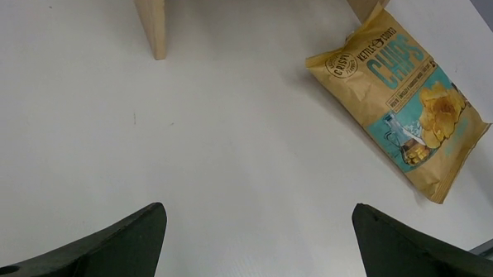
[INFO] the bag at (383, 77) offset from gripper (L/R) (cm): right: 16.4
[INFO] the bag forward offset from the fingertips along the gripper's pointing direction (cm): 30.9
